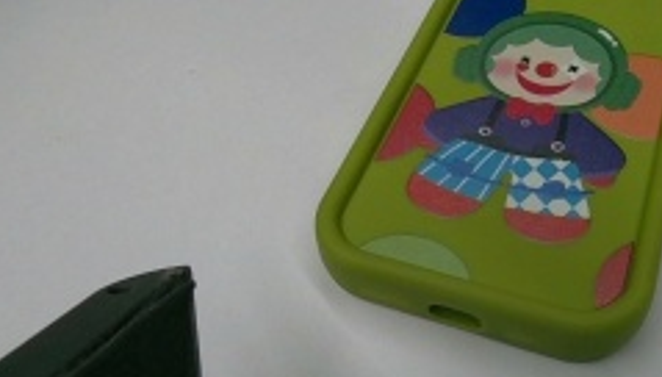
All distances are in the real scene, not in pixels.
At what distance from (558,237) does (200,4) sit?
0.15m

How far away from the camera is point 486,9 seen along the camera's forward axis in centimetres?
17.5

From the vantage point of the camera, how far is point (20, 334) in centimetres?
15.3

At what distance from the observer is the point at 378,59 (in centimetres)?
18.7

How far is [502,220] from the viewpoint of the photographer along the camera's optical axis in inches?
5.10

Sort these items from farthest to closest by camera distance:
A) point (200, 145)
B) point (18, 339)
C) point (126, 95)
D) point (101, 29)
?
point (101, 29)
point (126, 95)
point (200, 145)
point (18, 339)

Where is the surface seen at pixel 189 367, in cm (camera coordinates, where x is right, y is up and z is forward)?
(-1.9, -2.5, 8.6)

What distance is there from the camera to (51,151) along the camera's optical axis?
0.629ft

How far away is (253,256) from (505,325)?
0.07 m

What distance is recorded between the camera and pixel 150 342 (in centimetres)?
7.8

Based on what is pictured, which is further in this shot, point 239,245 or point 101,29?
point 101,29

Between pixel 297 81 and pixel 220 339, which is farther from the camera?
pixel 297 81

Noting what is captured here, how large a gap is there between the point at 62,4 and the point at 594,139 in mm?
195

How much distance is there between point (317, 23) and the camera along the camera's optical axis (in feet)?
0.67

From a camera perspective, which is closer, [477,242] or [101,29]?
[477,242]

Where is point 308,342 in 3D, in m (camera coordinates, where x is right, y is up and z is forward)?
(-0.005, -0.034, 0.134)

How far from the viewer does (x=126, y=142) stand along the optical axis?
18.7cm

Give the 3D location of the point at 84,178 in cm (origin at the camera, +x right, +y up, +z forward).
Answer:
(-6.7, 0.2, 18.1)

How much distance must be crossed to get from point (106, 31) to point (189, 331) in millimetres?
165

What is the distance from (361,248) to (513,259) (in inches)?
1.31

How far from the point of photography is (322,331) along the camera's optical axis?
0.442 ft

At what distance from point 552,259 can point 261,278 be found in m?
0.07

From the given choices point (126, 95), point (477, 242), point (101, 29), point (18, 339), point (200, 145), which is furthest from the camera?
point (101, 29)
